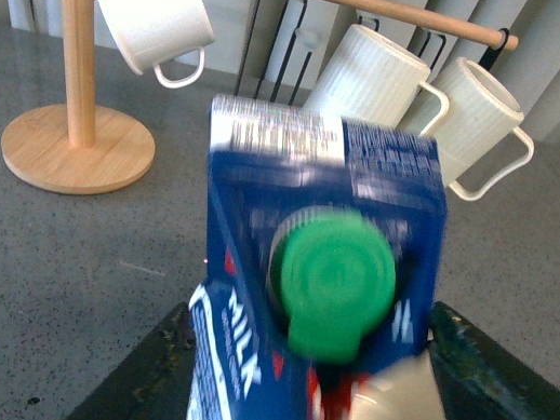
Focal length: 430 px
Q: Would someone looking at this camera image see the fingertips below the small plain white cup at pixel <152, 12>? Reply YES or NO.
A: YES
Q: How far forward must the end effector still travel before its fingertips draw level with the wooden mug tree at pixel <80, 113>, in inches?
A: 11.1in
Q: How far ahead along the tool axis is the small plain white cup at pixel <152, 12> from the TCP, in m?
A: 0.253m
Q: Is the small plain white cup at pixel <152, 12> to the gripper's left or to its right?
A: Left
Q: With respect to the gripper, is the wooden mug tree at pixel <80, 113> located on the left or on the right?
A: Left
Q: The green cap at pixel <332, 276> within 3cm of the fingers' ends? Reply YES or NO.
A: YES
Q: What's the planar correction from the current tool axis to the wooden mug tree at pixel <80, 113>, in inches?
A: Left 6.5in and down 1.4in
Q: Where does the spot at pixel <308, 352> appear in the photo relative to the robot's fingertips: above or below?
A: Below
